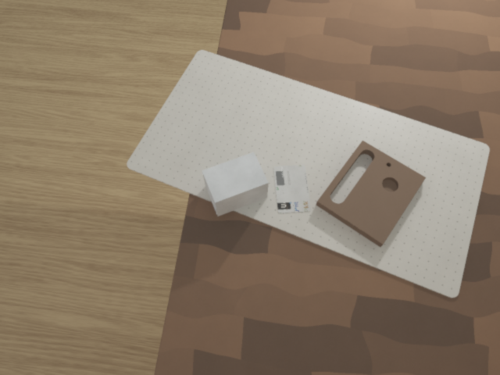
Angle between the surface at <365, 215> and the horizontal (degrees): 0°
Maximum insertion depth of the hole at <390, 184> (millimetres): 8 mm
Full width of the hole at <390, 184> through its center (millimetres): 26 mm
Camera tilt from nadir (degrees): 26°
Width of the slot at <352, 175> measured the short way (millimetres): 24 mm
